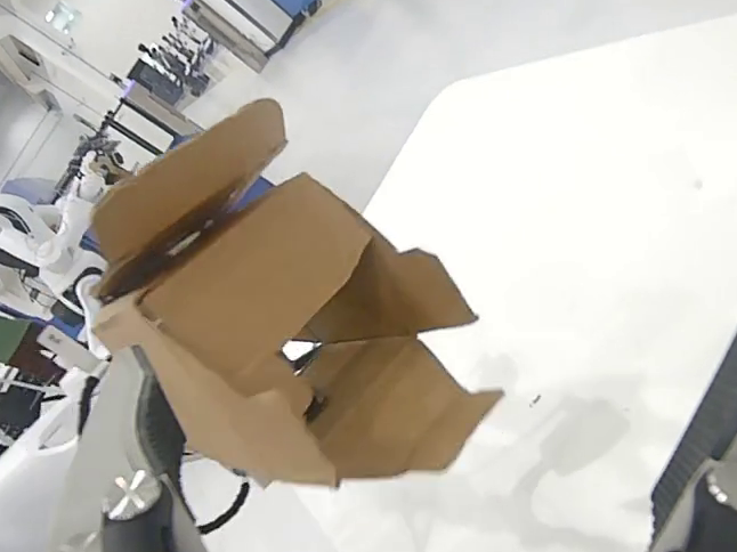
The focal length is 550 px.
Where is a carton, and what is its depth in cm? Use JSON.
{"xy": [212, 284], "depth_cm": 17.4}
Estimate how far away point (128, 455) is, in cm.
8.9
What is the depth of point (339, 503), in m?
0.534
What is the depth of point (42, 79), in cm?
555.8
